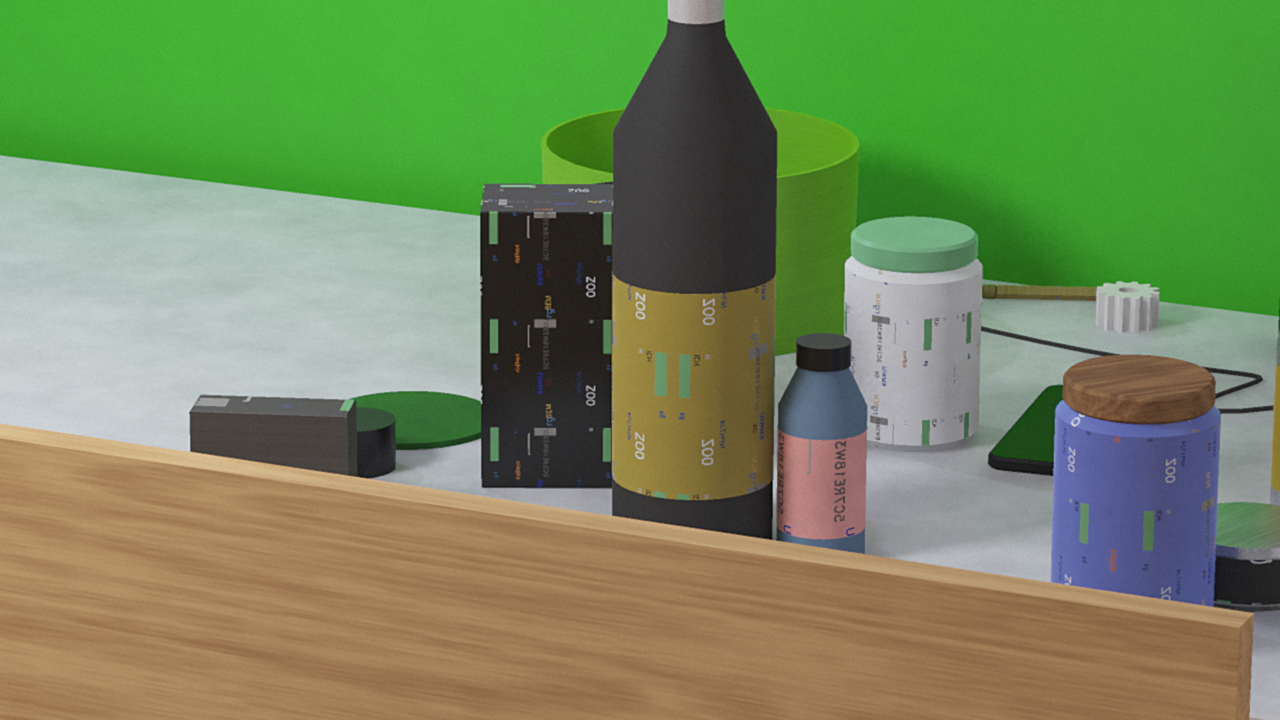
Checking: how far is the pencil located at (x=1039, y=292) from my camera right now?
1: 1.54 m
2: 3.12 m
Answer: 2
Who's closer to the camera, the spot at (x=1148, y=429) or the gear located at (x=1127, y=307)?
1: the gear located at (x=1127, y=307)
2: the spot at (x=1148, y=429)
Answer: 2
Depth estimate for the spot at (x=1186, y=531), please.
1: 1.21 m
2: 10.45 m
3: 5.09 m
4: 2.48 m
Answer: 4
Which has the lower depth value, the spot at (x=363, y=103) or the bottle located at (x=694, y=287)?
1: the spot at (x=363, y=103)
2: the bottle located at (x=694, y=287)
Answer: 2
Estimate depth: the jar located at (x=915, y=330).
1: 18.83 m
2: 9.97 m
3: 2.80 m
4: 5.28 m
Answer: 3
